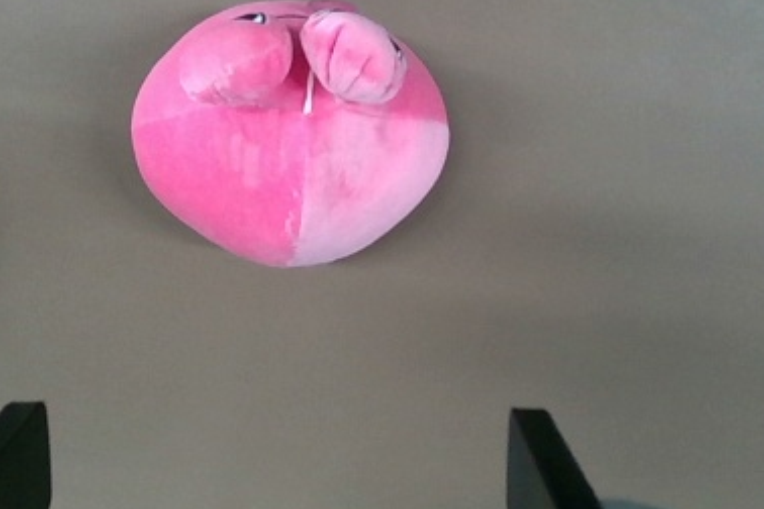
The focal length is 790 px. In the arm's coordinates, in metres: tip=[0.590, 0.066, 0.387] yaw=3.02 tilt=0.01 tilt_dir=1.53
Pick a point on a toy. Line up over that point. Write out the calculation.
Toy: at (290, 130)
Spot straight below the gripper: (313, 189)
Gap right in the picture: about -0.012 m
Gap up in the picture: about 0.034 m
Picture right, in the arm's axes = (cos(yaw), sin(yaw)) = (cos(3.02), sin(3.02)) = (-0.993, 0.121)
Picture up, in the arm's axes = (-sin(yaw), cos(yaw)) = (-0.121, -0.993)
Move = gap right * picture right + gap up * picture up = -0.012 * (-0.993, 0.121) + 0.034 * (-0.121, -0.993) = (0.008, -0.035) m
Target = tip + move = (0.590, 0.066) + (0.008, -0.035) = (0.598, 0.031) m
Length of the move = sqrt(0.008^2 + (-0.035)^2) = 0.036 m
Lined up to begin with (within 0.02 m)? 0.036 >= 0.02, so no
